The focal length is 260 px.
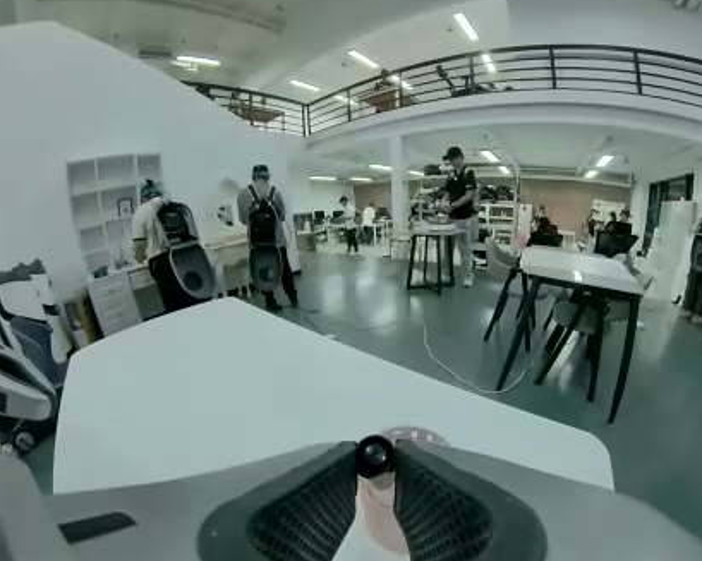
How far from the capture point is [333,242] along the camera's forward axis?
18.097 feet

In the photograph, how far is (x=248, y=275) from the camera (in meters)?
3.456

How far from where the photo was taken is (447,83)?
389.1 centimetres

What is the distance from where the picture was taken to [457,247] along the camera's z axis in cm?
349.4

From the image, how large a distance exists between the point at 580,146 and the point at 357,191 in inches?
169.51

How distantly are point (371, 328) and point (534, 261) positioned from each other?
144.6 cm

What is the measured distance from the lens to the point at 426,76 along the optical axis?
4.010m

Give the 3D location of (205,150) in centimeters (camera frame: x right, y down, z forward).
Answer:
(-184.2, -166.2, 296.8)

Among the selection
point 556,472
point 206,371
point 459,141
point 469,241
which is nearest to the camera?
point 556,472

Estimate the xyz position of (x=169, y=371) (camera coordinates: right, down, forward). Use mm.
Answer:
(-423, 196, 516)

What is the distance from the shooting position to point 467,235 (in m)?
3.194

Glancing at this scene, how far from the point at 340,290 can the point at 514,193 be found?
3.082 metres

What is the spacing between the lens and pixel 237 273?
333.7cm

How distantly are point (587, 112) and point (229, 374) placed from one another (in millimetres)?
4749

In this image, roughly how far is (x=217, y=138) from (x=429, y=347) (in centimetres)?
357.8

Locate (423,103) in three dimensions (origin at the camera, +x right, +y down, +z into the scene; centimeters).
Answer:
(116.5, -308.2, 398.7)

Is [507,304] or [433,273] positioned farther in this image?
[433,273]

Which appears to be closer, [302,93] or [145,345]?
[145,345]

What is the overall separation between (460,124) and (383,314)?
344.9 centimetres

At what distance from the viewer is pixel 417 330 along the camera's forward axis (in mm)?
2167

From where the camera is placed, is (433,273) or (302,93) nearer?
(433,273)

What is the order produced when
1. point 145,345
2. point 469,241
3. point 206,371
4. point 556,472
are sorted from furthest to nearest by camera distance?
point 469,241 > point 145,345 > point 206,371 > point 556,472

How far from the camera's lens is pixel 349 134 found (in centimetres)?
500.8
